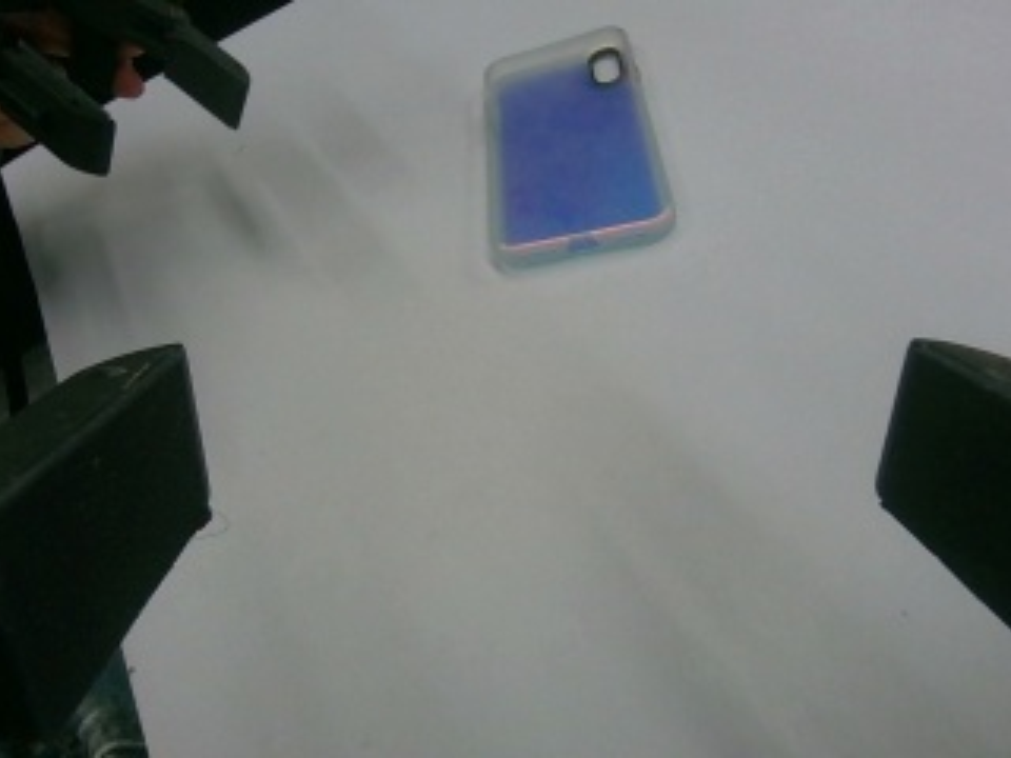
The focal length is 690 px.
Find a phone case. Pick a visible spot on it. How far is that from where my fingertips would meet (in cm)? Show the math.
Where the fingertips would meet: pixel (546, 418), depth ≈ 11.2 cm
Phone case: pixel (576, 150), depth ≈ 31.0 cm
Ahead = object depth − fingertip depth = 31.0 − 11.2 = 19.8 cm
Right of the fingertips ≈ 2.9 cm
Down from the fingertips ≈ -11.0 cm
Total distance = √(ahead² + right² + down²) = √(19.8² + 2.9² + (-11.0)²) = 22.8 cm
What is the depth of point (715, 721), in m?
0.164
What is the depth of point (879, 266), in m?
0.229
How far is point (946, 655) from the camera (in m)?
0.159
